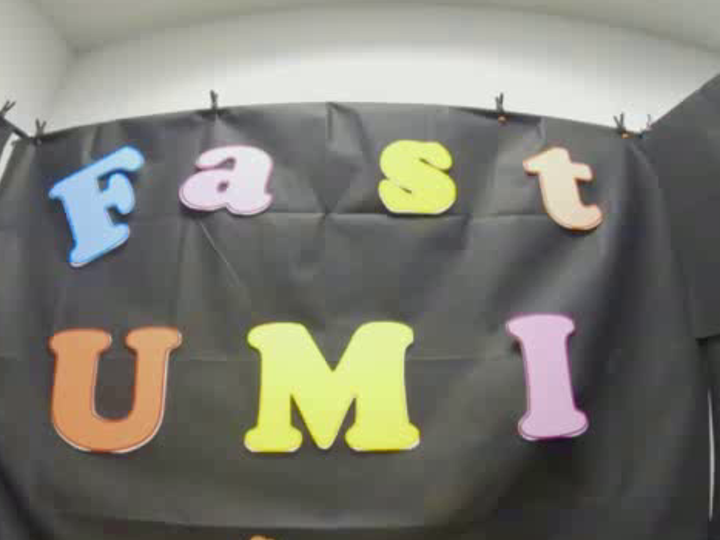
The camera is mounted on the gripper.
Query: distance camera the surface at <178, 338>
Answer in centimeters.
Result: 107.5
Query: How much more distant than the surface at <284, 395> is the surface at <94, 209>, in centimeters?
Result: 30.7
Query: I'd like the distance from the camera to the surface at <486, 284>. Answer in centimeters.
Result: 113.0
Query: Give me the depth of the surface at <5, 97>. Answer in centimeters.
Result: 151.8
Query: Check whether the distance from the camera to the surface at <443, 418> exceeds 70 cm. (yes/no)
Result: yes
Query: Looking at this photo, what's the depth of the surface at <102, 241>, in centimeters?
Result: 124.3
